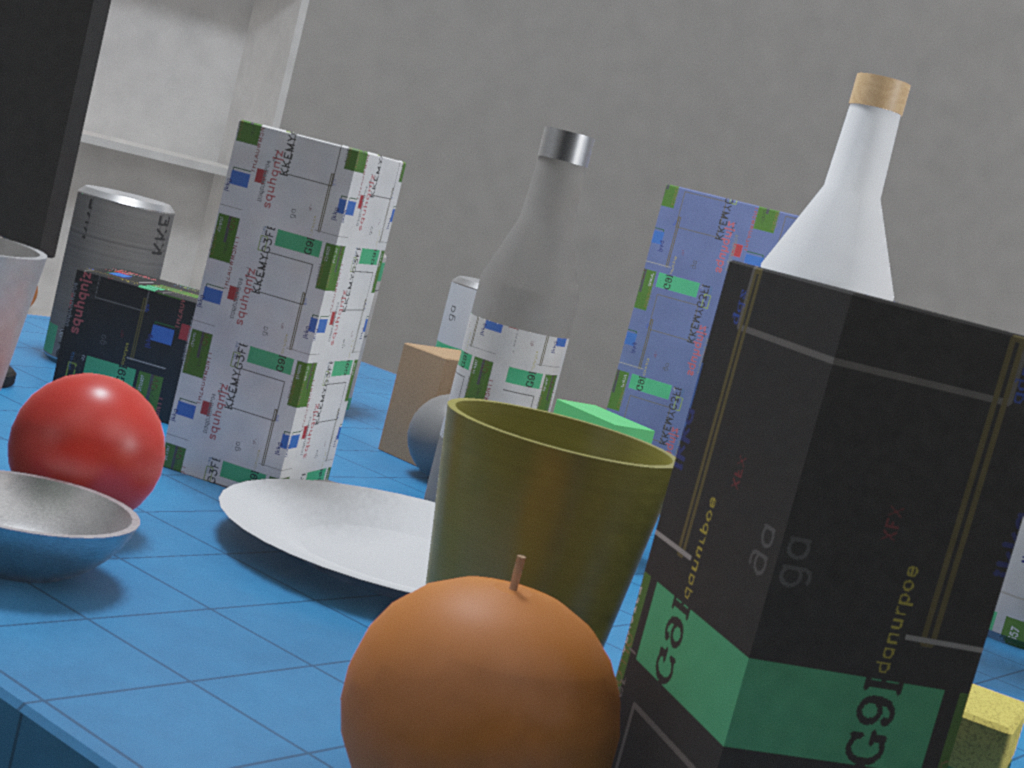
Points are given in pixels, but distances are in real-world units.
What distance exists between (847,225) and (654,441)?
1.137ft

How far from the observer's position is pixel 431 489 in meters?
0.890

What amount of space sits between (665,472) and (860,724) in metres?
0.147

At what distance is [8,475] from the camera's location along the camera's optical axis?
61.8cm

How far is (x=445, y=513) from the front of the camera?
21.74 inches

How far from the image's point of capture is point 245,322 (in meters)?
0.794

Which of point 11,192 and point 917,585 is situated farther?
point 11,192

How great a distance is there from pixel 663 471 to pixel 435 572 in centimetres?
9.2

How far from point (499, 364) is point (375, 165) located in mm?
141

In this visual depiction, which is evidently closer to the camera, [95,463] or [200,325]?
[95,463]

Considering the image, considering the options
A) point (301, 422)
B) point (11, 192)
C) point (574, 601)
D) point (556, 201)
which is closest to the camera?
point (574, 601)

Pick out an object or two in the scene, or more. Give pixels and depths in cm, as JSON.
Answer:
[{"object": "ball", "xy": [90, 437], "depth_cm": 63.1}]

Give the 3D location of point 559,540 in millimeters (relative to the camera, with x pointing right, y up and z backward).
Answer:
(17, -55, -531)

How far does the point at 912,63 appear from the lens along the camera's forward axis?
458.2 centimetres

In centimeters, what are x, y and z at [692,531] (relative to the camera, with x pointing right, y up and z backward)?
(5.4, -4.4, -44.9)

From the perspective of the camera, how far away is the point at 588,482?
526mm

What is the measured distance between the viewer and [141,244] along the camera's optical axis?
40.10 inches

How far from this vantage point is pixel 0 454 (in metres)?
0.751
